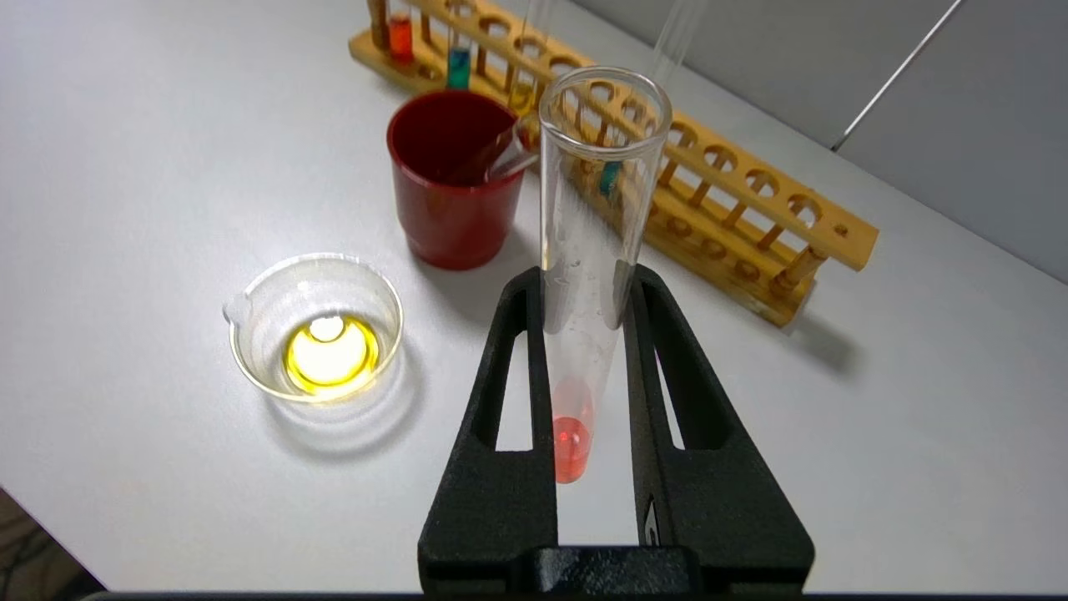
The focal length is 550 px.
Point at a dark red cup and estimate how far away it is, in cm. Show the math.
Location: (450, 122)
Endpoints: (446, 90), (467, 268)
Apparent size = sqrt((467 - 446)**2 + (268 - 90)**2) = 179 px
Actual size ~ 11.0 cm
Distance from the camera = focal length * actual size / apparent size = 550 * 11.0 / 179 = 33.8 cm
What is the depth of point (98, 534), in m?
0.26
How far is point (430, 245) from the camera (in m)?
0.34
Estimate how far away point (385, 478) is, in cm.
29.6
